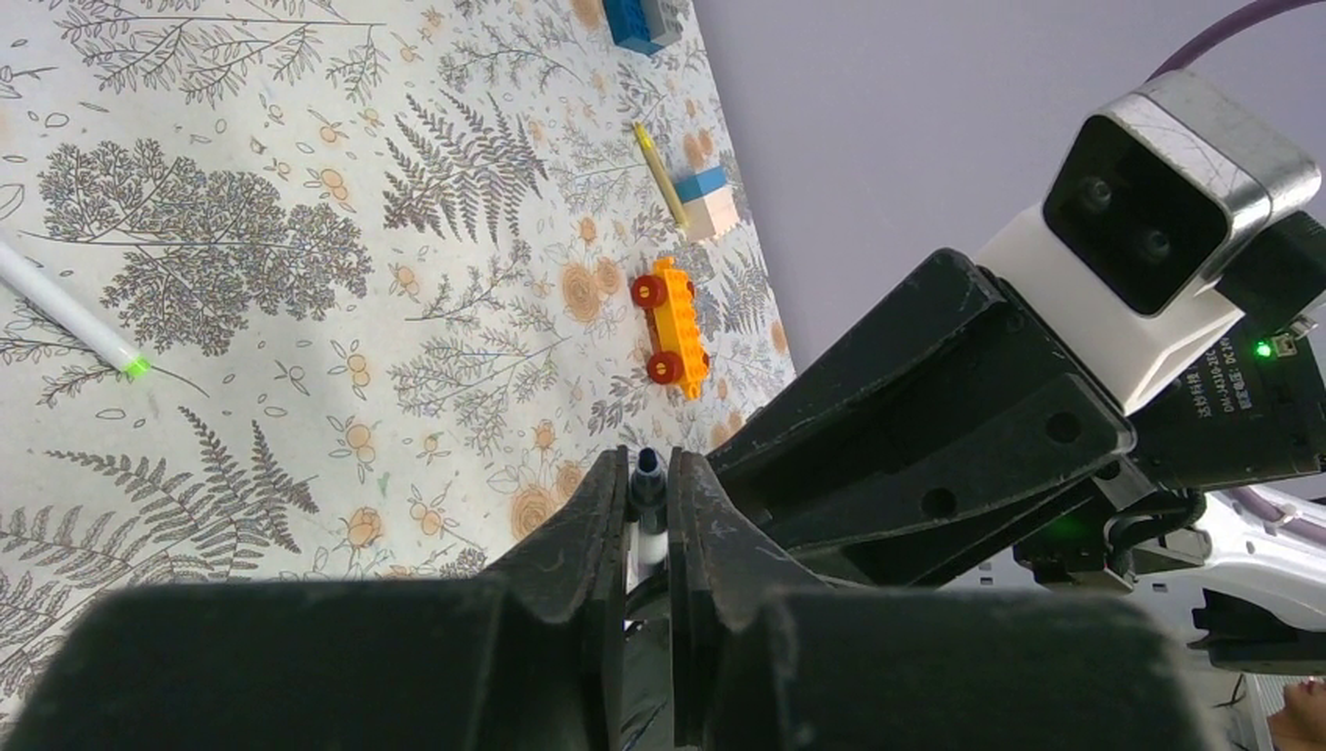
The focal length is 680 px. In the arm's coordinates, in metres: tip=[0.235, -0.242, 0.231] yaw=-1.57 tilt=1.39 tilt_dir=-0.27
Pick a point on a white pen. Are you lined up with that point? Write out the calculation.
White pen: pixel (61, 305)
Where the gripper would land if lowered straight down: (196, 543)
Error right in the picture ~ -0.065 m
Error up in the picture ~ 0.074 m
Picture right, in the arm's axes = (cos(yaw), sin(yaw)) = (cos(-1.57), sin(-1.57)) = (0.001, -1.000)
Picture up, in the arm's axes = (-sin(yaw), cos(yaw)) = (1.000, 0.001)
Move = error right * picture right + error up * picture up = -0.065 * (0.001, -1.000) + 0.074 * (1.000, 0.001) = (0.074, 0.065) m
Target = tip + move = (0.235, -0.242) + (0.074, 0.065) = (0.309, -0.177) m
Length of the move = sqrt(0.074**2 + 0.065**2) = 0.098 m
Lined up (within 0.02 m)? 0.098 >= 0.02, so no
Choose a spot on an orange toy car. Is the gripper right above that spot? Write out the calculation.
Orange toy car: pixel (660, 290)
Where the gripper would land if lowered straight down: (196, 543)
Error right in the picture ~ 0.282 m
Error up in the picture ~ 0.237 m
Picture right, in the arm's axes = (cos(yaw), sin(yaw)) = (cos(-1.57), sin(-1.57)) = (0.001, -1.000)
Picture up, in the arm's axes = (-sin(yaw), cos(yaw)) = (1.000, 0.001)
Move = error right * picture right + error up * picture up = 0.282 * (0.001, -1.000) + 0.237 * (1.000, 0.001) = (0.237, -0.282) m
Target = tip + move = (0.235, -0.242) + (0.237, -0.282) = (0.472, -0.524) m
Length of the move = sqrt(0.237**2 + (-0.282)**2) = 0.368 m
Lined up (within 0.02 m)? 0.368 >= 0.02, so no
